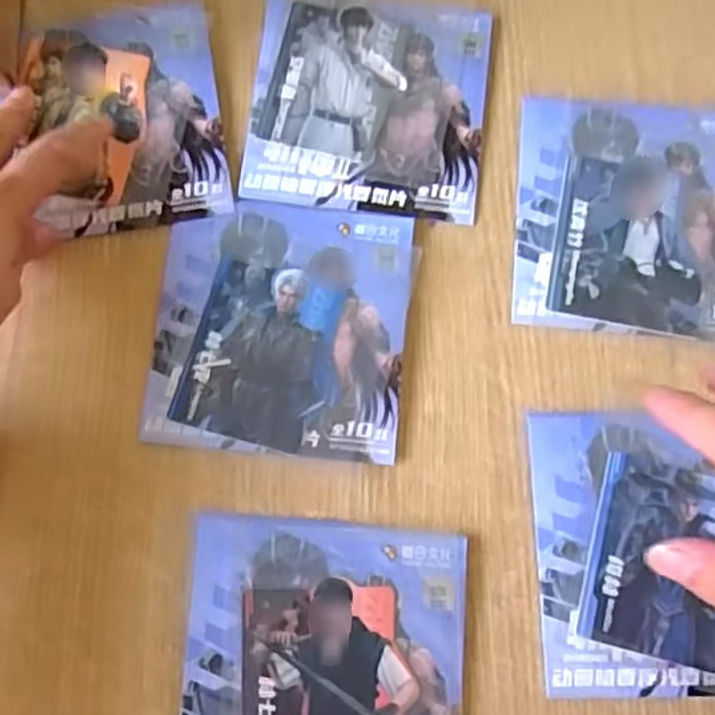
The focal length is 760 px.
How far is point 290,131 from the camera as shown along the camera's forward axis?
43.4 cm

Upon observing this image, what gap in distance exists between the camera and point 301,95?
0.440 metres

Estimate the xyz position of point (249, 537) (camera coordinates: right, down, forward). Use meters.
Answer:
(-0.052, 0.087, 0.356)

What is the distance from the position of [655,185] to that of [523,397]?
14.1cm

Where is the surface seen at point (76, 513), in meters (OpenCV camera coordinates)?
(-0.138, 0.076, 0.360)

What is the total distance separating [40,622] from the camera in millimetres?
343

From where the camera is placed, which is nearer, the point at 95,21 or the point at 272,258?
the point at 272,258

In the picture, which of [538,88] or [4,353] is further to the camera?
[538,88]

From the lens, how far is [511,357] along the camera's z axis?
1.325 feet

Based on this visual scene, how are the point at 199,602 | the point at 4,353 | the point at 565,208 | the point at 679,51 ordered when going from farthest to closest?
the point at 679,51 > the point at 565,208 > the point at 4,353 > the point at 199,602

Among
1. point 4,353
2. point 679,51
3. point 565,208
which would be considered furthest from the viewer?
point 679,51

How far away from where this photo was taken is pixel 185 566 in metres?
0.355

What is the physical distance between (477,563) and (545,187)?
0.208m

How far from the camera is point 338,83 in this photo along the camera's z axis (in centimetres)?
44.4

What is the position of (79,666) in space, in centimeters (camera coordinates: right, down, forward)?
(-13.1, 14.5, 33.7)

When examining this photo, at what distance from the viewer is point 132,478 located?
1.208ft

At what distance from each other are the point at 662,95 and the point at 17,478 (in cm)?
41.3

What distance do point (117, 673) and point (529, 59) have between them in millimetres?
403

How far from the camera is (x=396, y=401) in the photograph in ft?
1.259

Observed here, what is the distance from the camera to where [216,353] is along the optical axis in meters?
0.388

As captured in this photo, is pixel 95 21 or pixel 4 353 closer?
pixel 4 353

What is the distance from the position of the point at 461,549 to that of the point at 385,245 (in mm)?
163

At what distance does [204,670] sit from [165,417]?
12.5cm
